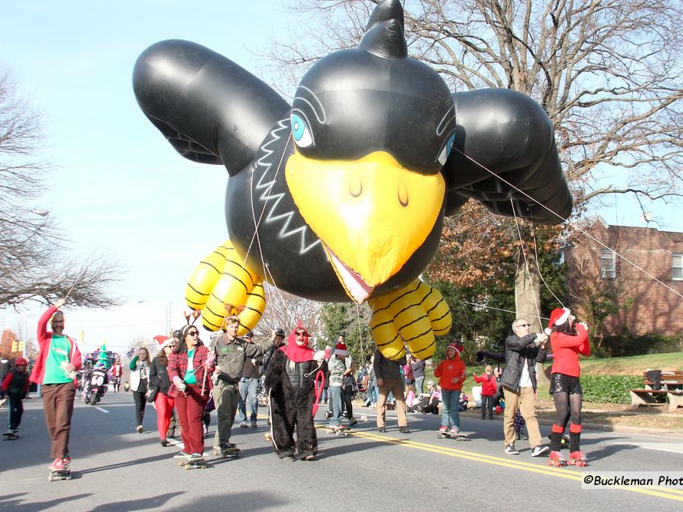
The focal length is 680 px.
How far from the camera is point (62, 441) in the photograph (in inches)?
297

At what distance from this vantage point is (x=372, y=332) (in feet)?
24.2

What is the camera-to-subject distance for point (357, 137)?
5.36 meters

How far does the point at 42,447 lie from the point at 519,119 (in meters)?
8.76

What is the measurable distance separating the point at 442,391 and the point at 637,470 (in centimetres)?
382

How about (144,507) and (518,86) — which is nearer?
(144,507)

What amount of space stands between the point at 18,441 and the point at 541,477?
29.3 feet

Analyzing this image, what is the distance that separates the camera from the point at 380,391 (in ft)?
38.6

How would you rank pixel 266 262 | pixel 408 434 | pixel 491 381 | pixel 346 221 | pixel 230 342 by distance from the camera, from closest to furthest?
pixel 346 221 < pixel 266 262 < pixel 230 342 < pixel 408 434 < pixel 491 381

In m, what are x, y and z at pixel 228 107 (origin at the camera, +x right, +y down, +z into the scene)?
(-1.07, -1.41, 6.50)

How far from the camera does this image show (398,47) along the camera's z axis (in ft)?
18.6

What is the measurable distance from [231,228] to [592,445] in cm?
629

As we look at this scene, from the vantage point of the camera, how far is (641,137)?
59.3 ft

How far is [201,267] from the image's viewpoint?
7.04 metres

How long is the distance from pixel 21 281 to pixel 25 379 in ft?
43.8

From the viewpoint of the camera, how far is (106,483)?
7304 millimetres

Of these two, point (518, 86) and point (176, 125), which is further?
point (518, 86)

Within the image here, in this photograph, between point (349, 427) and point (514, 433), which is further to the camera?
point (349, 427)

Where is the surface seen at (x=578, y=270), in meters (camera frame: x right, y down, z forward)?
(10.42, 0.64, 29.74)

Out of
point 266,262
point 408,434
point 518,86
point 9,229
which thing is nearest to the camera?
point 266,262

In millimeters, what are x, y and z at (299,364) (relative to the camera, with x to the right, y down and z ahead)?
(-520, 1336, 8427)

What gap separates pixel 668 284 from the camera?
32.1 meters

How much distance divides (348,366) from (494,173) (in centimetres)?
747
